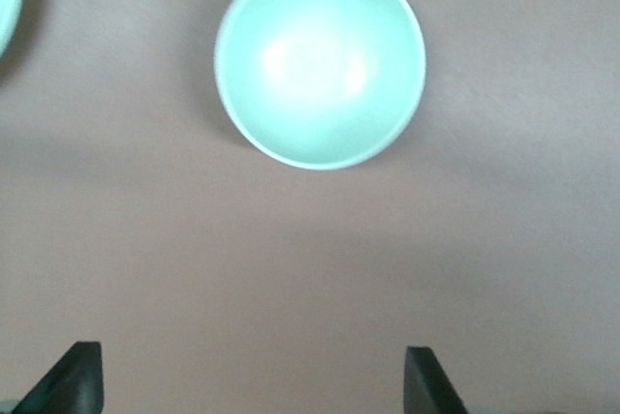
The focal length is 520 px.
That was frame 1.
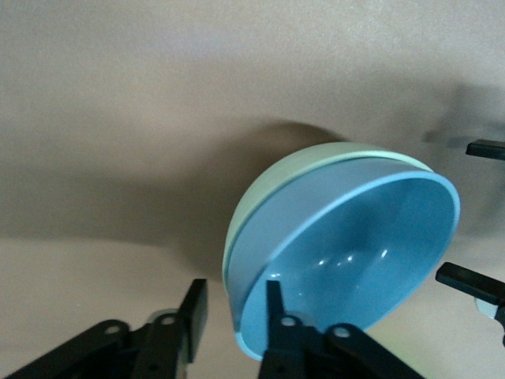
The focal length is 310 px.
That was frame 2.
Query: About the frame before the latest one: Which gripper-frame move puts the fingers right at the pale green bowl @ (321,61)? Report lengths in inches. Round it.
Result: right by 1 inch, up by 5 inches, forward by 9 inches
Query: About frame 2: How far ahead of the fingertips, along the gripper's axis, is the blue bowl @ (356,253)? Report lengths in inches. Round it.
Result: 2 inches
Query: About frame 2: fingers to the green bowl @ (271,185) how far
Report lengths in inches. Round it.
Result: 3 inches
